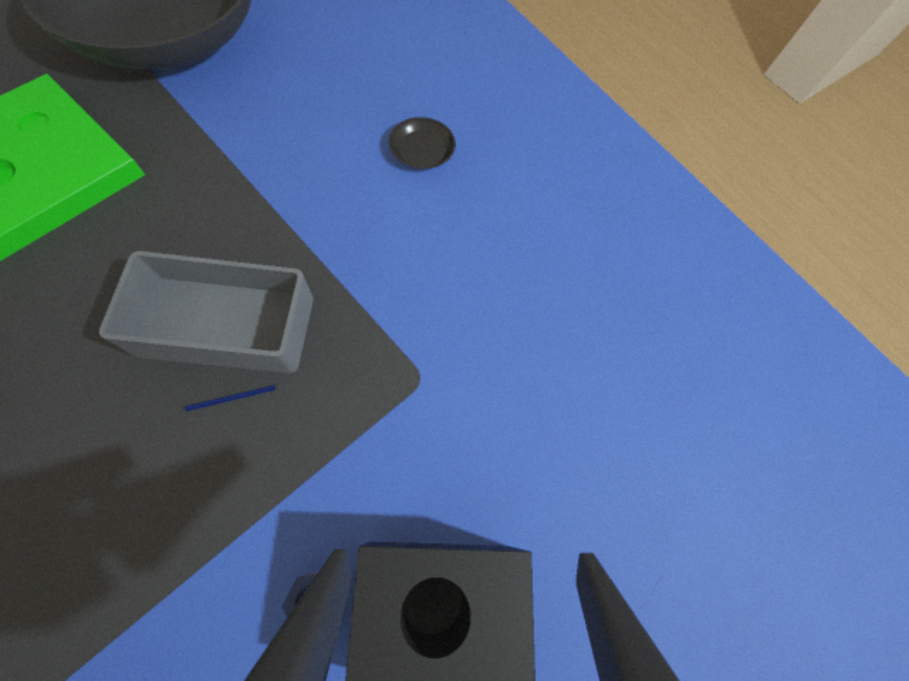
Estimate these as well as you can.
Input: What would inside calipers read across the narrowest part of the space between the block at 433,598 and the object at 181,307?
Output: 113 millimeters
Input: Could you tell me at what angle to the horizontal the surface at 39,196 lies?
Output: 0 degrees
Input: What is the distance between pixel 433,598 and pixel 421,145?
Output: 317 millimeters
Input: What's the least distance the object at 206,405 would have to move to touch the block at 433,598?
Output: 107 millimeters
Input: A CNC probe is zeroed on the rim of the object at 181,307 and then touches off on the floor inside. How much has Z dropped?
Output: 29 millimeters
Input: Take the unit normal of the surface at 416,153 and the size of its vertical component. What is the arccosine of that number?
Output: 0 degrees
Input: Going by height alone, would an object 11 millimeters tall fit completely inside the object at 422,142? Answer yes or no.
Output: No
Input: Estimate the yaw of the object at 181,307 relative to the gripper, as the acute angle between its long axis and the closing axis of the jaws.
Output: 4 degrees
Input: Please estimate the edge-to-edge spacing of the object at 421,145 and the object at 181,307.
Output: 124 millimeters
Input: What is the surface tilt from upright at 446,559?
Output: 90 degrees
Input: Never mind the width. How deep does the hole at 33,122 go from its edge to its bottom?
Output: 3 millimeters
